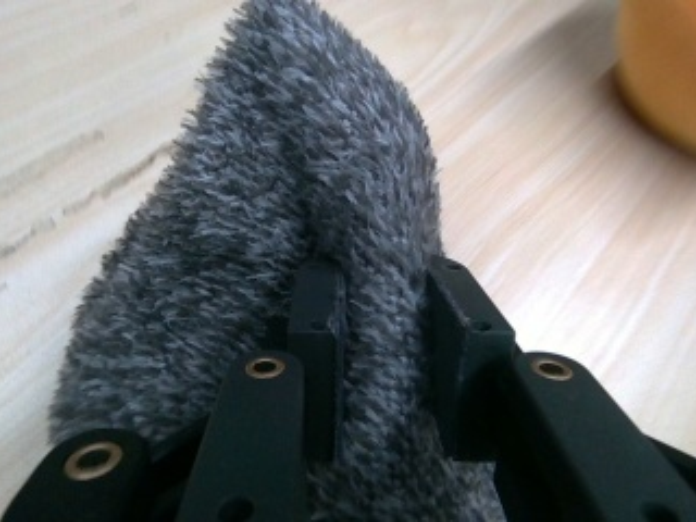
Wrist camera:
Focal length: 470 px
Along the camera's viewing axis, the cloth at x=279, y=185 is 0.096 metres out.
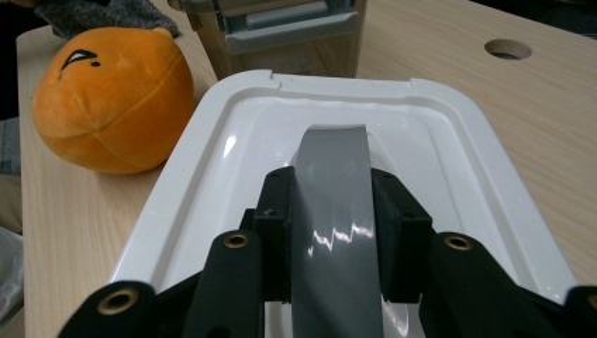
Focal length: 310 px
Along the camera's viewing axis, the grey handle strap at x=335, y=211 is 0.085 metres out.
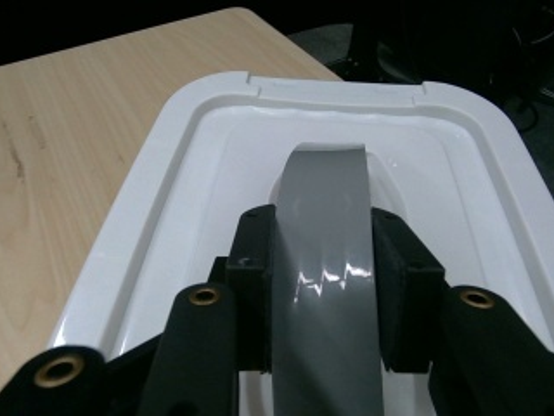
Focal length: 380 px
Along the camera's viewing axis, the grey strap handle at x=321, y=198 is 0.098 metres out.
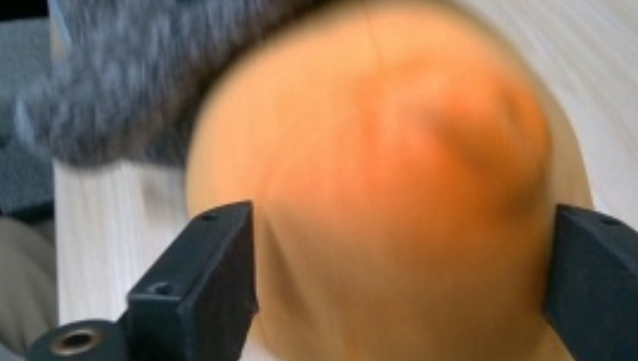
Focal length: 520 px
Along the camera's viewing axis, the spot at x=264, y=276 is 0.111 metres out.
